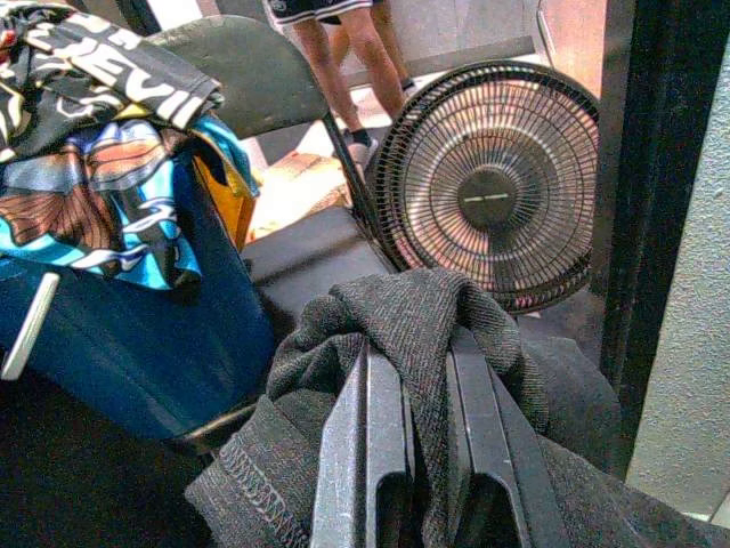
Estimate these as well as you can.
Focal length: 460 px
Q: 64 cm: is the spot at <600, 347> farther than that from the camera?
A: no
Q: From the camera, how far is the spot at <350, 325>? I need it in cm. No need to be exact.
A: about 10 cm
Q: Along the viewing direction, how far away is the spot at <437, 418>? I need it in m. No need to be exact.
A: about 0.08 m
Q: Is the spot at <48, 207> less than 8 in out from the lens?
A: no
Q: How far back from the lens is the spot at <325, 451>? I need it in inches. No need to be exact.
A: about 3 in
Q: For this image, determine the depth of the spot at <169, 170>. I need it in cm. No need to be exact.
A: about 37 cm
